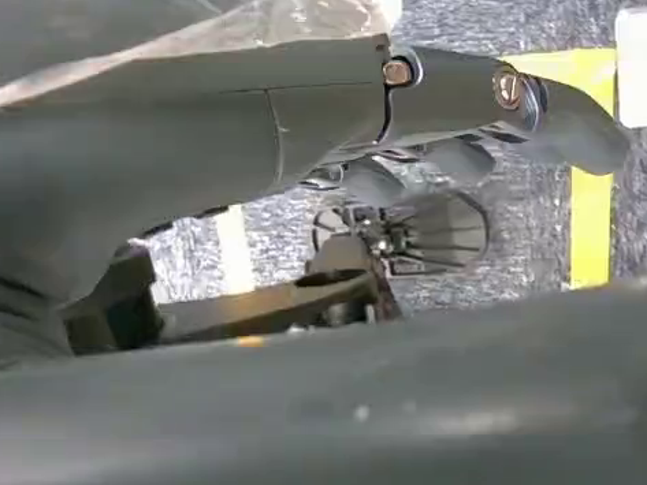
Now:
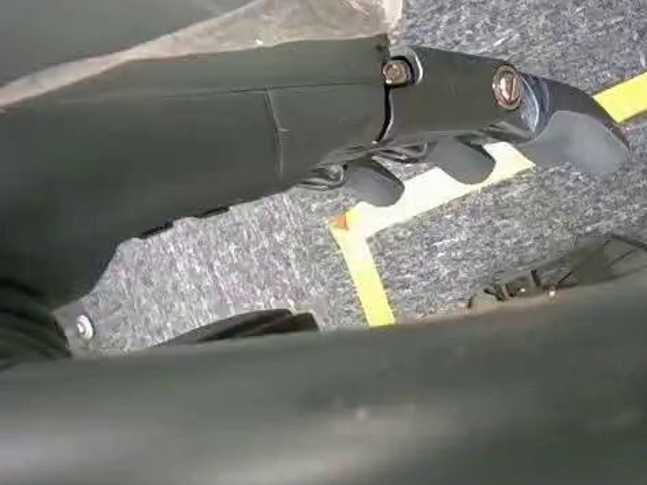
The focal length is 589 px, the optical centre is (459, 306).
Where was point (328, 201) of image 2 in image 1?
hidden
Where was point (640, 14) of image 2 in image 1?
[531, 0]
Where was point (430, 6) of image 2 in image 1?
out of view
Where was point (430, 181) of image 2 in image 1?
hidden
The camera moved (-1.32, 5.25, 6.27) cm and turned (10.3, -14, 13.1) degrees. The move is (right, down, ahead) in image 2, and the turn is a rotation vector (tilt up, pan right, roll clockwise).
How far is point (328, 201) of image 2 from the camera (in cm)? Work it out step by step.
In image 1: hidden, so can't triangulate
Depth by eye ≈ 78.9 cm
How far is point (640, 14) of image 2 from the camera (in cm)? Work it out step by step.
In image 1: (531, 0)
Lens distortion: small
Corrected for the turn = (531, 0) rotated by (-10.3, 14, -13.1) degrees = (613, 89)
Disparity in y = 89 − 14 = 75 px
Pixels from centre = 89 − 306 = -217 px
Depth = (focal length × move down − pixels from centre × move ahead) / disparity = (589 × 5.25 − (-217) × 6.27) / 75 = (3092.25 − (-1360.59)) / 75 = 4452.84 / 75 = 59.4 cm
